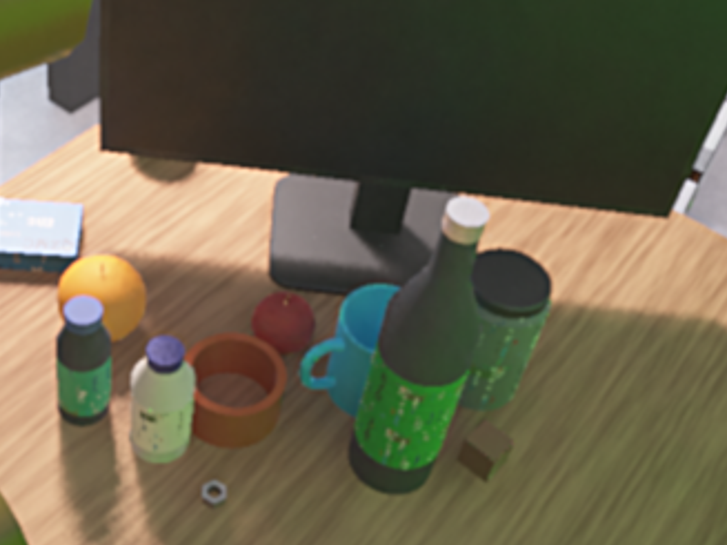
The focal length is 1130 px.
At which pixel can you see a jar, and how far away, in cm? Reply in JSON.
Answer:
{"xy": [508, 323], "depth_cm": 97.9}

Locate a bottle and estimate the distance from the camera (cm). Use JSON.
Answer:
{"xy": [421, 361], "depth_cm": 86.3}

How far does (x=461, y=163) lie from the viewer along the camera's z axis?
1121mm

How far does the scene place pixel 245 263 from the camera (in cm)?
115.0

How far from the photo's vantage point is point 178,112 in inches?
42.15

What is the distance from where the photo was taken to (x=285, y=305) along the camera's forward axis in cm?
104.4

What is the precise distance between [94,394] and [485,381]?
13.65 inches

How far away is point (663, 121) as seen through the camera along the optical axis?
42.76 inches

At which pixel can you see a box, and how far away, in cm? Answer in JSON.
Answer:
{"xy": [36, 236], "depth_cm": 109.0}

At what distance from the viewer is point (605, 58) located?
3.392 ft

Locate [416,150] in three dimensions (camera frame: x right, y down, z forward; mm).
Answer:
(52, -120, 1108)

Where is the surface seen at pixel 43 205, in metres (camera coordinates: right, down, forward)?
(-0.323, -0.067, 1.121)

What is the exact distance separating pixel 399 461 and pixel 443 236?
0.232m

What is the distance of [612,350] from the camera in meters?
1.153

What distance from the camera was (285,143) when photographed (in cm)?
110.0
